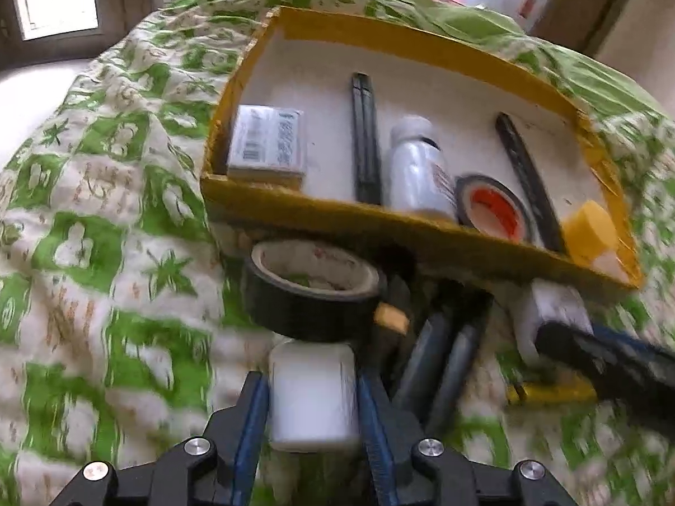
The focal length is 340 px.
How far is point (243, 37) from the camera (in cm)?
22.9
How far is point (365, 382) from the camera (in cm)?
10.7
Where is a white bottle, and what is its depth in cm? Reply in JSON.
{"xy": [417, 182], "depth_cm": 15.5}
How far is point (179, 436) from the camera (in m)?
0.112
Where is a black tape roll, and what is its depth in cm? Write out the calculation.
Position in the image: (305, 290)
Edges: (243, 274), (374, 307)
Apparent size = √((374 − 243)² + (307 − 274)²) = 135 px
Actual size ≈ 4.7 cm
Depth = focal length × actual size / apparent size = 340 × 4.7 / 135 = 11.8 cm
